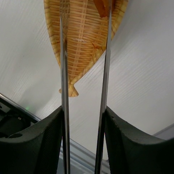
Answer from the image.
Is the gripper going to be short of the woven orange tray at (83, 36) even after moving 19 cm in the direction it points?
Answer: No.
